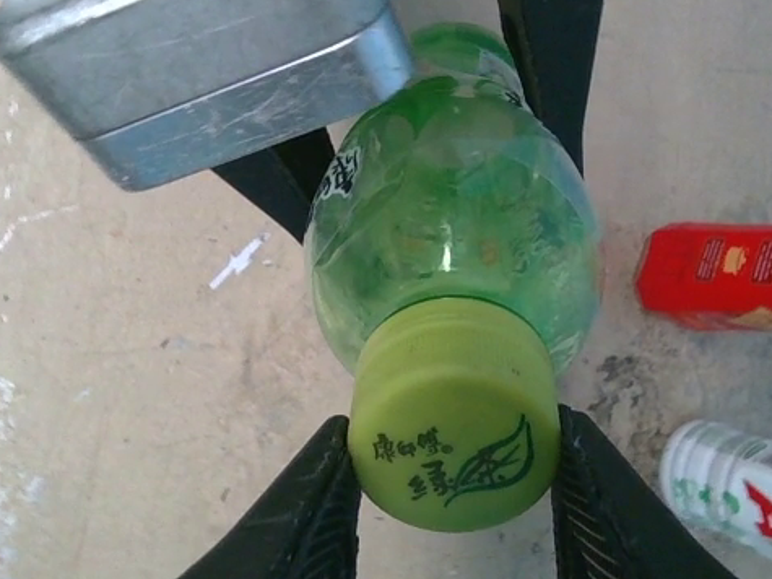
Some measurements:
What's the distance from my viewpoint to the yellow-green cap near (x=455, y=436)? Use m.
about 0.087 metres
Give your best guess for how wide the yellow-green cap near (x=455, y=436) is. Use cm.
about 2.9 centimetres
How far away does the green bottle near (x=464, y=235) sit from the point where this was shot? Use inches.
about 4.1 inches
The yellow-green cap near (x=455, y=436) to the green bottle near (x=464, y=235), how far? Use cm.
about 3.2 centimetres
